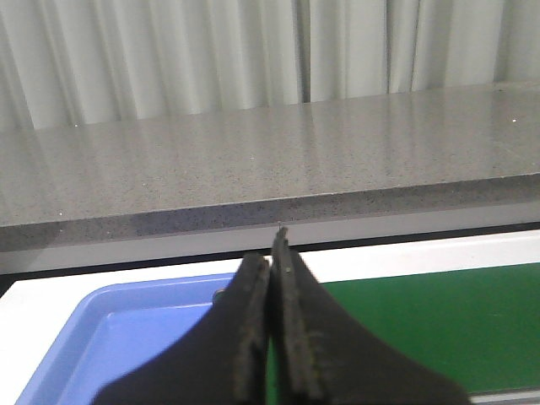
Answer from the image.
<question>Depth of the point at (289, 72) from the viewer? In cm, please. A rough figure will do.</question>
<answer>approximately 116 cm</answer>
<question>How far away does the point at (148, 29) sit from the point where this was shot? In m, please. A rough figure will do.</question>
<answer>approximately 1.14 m</answer>
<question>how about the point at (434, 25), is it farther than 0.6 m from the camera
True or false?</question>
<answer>true</answer>
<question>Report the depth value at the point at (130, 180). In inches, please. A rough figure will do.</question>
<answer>approximately 29 in</answer>
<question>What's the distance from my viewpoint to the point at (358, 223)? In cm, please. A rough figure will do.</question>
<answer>approximately 62 cm</answer>
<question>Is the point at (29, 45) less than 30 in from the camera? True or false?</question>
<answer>false</answer>
